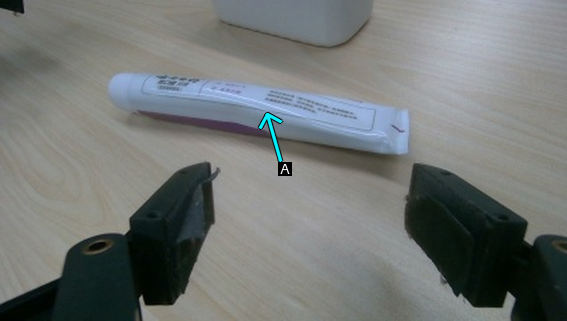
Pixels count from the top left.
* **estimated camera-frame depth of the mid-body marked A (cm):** 17
